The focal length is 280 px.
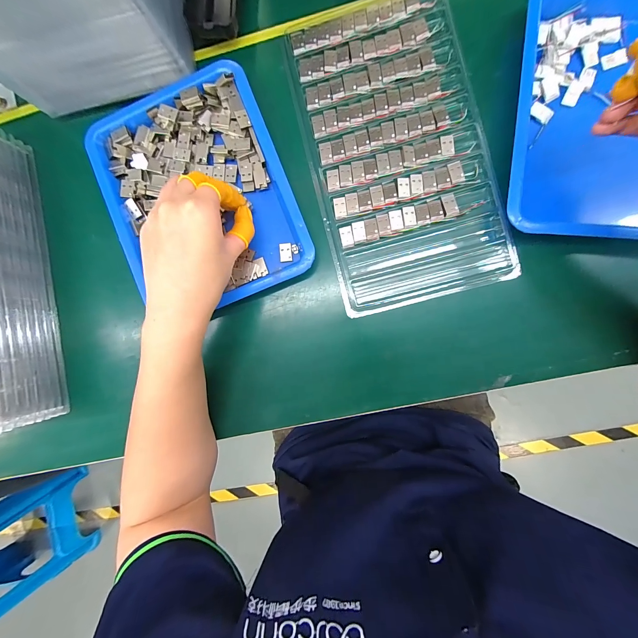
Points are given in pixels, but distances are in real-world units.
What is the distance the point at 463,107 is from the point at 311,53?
0.156m

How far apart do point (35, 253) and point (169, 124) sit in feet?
0.651

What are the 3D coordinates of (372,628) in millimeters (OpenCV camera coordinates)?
(34, 197, 181)

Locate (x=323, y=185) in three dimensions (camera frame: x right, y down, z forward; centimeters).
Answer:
(0.5, -13.1, 28.0)

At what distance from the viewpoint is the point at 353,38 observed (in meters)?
0.276

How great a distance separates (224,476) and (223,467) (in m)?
0.035

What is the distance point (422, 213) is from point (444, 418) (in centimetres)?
29.9

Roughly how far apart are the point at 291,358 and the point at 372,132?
0.234 m

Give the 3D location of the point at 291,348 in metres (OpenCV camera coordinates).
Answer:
(-0.028, 0.030, 0.290)

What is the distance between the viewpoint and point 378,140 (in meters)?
0.273

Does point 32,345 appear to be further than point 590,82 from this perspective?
Yes

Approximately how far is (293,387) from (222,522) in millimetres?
1077

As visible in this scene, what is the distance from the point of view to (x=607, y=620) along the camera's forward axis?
0.529 ft

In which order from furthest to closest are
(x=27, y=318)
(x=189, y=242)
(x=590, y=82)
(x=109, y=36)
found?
(x=109, y=36), (x=27, y=318), (x=590, y=82), (x=189, y=242)

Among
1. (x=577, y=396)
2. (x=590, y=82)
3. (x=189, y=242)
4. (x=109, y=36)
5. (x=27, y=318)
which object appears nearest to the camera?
(x=189, y=242)

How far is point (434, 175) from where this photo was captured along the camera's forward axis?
0.269 m

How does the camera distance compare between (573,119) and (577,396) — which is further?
(577,396)

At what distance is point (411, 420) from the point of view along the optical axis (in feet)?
1.334

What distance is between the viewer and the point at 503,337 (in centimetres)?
27.9

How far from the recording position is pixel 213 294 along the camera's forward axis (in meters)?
0.225

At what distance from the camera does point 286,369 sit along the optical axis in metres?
0.290

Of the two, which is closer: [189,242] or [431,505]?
[189,242]

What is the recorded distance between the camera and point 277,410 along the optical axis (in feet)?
0.943
